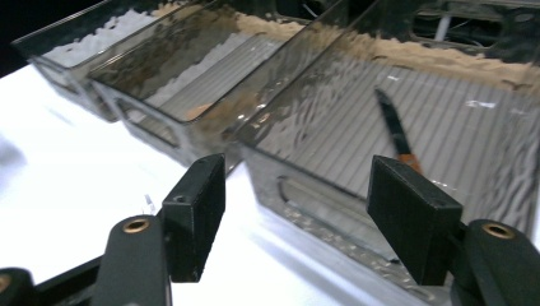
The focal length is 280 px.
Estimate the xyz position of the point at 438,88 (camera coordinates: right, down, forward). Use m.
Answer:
(0.181, -0.069, 0.295)

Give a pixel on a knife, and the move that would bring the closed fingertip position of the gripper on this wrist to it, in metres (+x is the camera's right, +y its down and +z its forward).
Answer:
(396, 130), offset (0.111, -0.028, 0.147)

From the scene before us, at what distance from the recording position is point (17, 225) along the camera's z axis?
9.97 inches

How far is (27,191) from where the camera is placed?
0.280 meters

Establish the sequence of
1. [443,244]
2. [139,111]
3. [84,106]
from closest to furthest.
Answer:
[443,244], [139,111], [84,106]

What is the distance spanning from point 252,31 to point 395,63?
22.0 cm

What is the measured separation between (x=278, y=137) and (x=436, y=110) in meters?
0.169

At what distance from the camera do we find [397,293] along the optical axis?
17.3 cm

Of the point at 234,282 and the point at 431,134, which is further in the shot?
the point at 431,134

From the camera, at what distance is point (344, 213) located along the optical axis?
0.153m

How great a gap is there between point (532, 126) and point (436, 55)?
0.167 meters

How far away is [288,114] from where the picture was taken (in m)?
0.225

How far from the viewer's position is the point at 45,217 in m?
0.255

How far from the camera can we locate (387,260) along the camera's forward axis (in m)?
0.160

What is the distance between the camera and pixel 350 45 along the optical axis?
275 millimetres

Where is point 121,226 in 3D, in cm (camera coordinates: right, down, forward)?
(-3.5, 1.7, 6.5)

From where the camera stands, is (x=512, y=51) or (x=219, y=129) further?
(x=512, y=51)

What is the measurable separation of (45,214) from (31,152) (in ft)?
0.368
